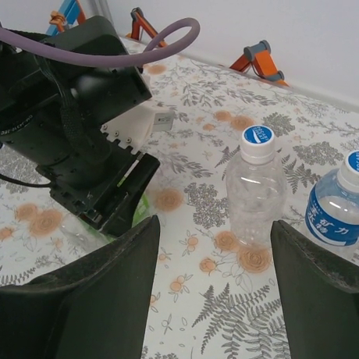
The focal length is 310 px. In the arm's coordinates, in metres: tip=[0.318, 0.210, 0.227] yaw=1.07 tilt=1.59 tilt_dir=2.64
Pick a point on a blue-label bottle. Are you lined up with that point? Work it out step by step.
Blue-label bottle: pixel (344, 206)
Going straight down, the gripper lands at: (232, 344)
Gap right in the picture ≈ 0.104 m
Gap up in the picture ≈ 0.077 m
Picture right, in the arm's axes = (cos(yaw), sin(yaw)) = (cos(1.07), sin(1.07)) = (0.480, 0.877)
Picture up, in the arm's axes = (-sin(yaw), cos(yaw)) = (-0.877, 0.480)
Move = gap right × picture right + gap up × picture up = 0.104 × (0.480, 0.877) + 0.077 × (-0.877, 0.480) = (-0.018, 0.128) m
Target = tip + move = (0.318, 0.210) + (-0.018, 0.128) = (0.300, 0.338) m
Distance to move = √((-0.018)² + 0.128²) = 0.129 m
Lined up (within 0.02 m)? 0.129 ≥ 0.02, so no
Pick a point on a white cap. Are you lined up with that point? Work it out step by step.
White cap: pixel (257, 137)
Going straight down, the gripper lands at: (232, 344)
Gap right in the picture ≈ 0.031 m
Gap up in the picture ≈ 0.124 m
Picture right, in the arm's axes = (cos(yaw), sin(yaw)) = (cos(1.07), sin(1.07)) = (0.480, 0.877)
Picture up, in the arm's axes = (-sin(yaw), cos(yaw)) = (-0.877, 0.480)
Move = gap right × picture right + gap up × picture up = 0.031 × (0.480, 0.877) + 0.124 × (-0.877, 0.480) = (-0.094, 0.087) m
Target = tip + move = (0.318, 0.210) + (-0.094, 0.087) = (0.224, 0.297) m
Distance to move = √((-0.094)² + 0.087²) = 0.128 m
Lined up (within 0.02 m)? 0.128 ≥ 0.02, so no
